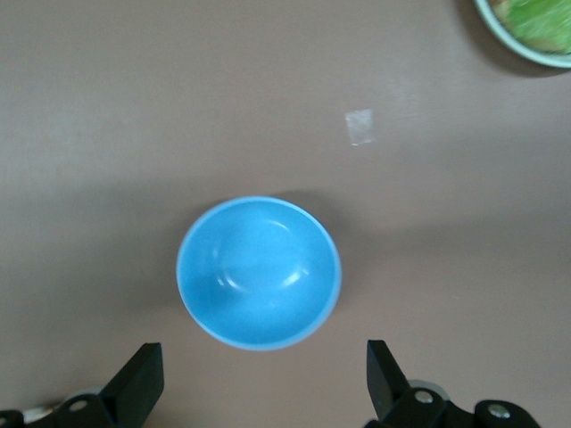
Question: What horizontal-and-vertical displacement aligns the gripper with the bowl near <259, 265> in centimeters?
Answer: left: 1.8, up: 0.2

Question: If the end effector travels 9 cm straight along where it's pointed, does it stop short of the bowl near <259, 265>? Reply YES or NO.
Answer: YES.

